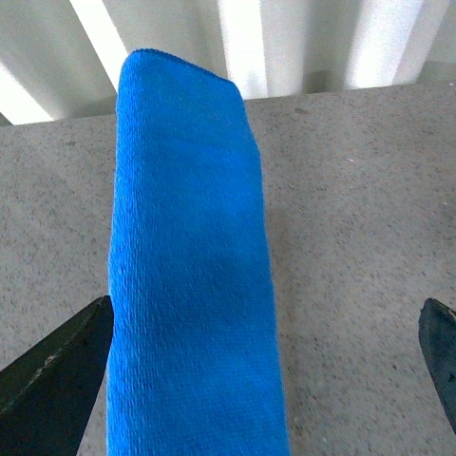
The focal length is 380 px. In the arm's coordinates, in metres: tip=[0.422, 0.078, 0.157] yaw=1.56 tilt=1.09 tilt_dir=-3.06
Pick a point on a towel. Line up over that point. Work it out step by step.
Towel: at (184, 276)
Going straight down, the gripper lands at: (279, 394)
Offset right in the picture ≈ -0.044 m
Offset up in the picture ≈ 0.052 m
Picture right, in the arm's axes = (cos(yaw), sin(yaw)) = (cos(1.56), sin(1.56)) = (0.011, 1.000)
Picture up, in the arm's axes = (-sin(yaw), cos(yaw)) = (-1.000, 0.011)
Move = offset right * picture right + offset up * picture up = -0.044 * (0.011, 1.000) + 0.052 * (-1.000, 0.011) = (-0.052, -0.043) m
Goal = tip + move = (0.422, 0.078) + (-0.052, -0.043) = (0.370, 0.035) m
Length of the move = sqrt((-0.052)^2 + (-0.043)^2) = 0.067 m
Already lined up (within 0.02 m)? 0.067 >= 0.02, so no
